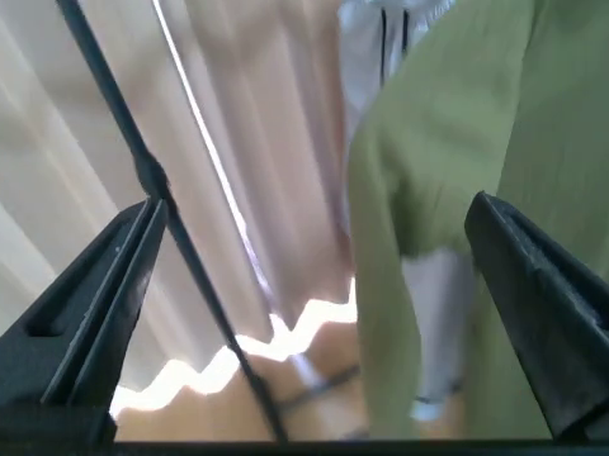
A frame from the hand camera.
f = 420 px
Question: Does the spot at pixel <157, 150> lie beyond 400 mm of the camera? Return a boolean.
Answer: True

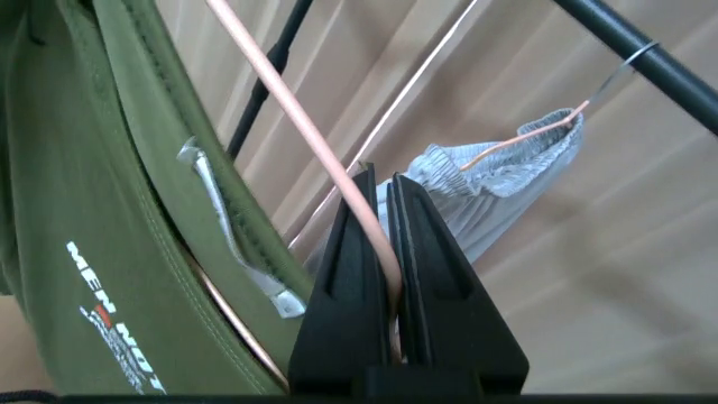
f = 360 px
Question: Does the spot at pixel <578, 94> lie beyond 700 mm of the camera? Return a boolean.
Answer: False

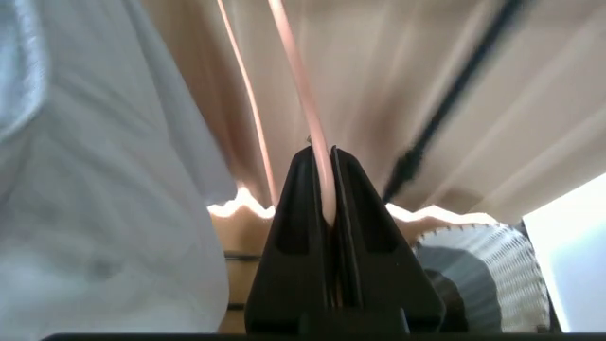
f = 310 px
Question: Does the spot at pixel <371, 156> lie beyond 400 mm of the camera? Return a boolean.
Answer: True

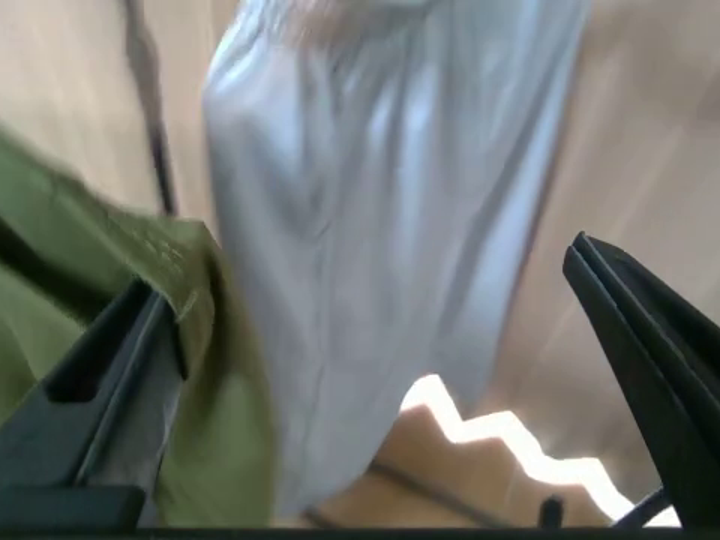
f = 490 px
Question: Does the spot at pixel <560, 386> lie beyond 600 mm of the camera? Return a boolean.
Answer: True

